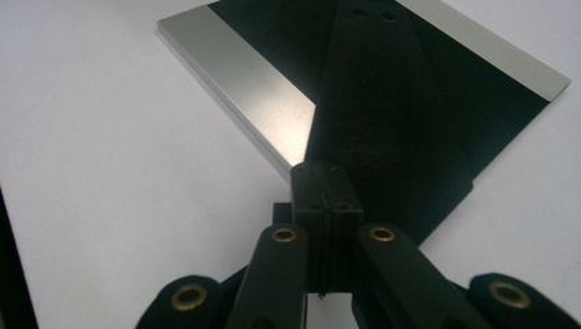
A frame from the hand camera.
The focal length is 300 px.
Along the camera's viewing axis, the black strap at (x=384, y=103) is 0.130 m out.
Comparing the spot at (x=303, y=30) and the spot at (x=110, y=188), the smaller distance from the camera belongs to the spot at (x=110, y=188).
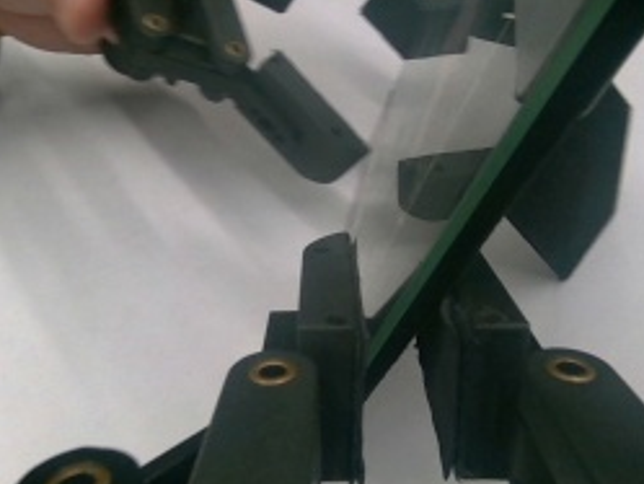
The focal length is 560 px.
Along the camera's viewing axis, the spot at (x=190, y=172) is 0.240 m out.
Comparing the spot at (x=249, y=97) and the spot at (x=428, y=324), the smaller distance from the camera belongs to the spot at (x=428, y=324).
